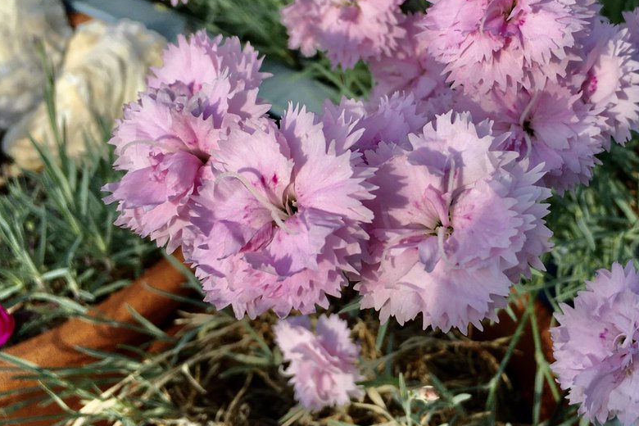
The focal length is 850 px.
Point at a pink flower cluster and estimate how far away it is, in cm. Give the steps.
Location: (323, 193)
Opposite edges: (114, 142), (542, 252)
Size in the image = √((542 − 114)² + (252 − 142)²) = 442 px
Real size ≈ 9.8 cm
Depth = focal length × real size / size in the image = 850 × 9.8 / 442 = 18.8 cm
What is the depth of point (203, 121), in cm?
19.9
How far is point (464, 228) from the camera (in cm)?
18.4
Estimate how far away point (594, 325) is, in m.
0.212
